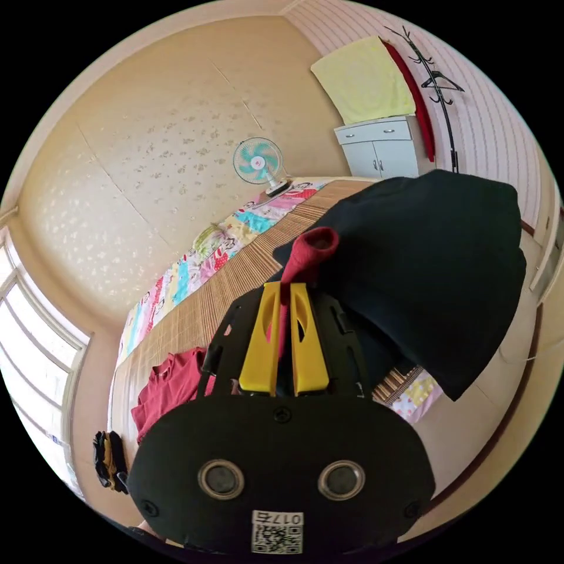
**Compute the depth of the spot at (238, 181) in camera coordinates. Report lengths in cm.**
The distance from the camera to the spot at (238, 181) is 157 centimeters.

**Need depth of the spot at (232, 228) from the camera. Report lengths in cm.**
The camera sees the spot at (232, 228) at a depth of 145 centimeters.

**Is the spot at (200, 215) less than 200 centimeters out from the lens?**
yes

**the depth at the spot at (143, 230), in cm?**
Looking through the camera, the spot at (143, 230) is about 136 centimeters away.

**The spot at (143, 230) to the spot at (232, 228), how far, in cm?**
The direct distance between the spot at (143, 230) and the spot at (232, 228) works out to 108 centimeters.

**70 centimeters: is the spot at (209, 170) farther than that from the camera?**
yes

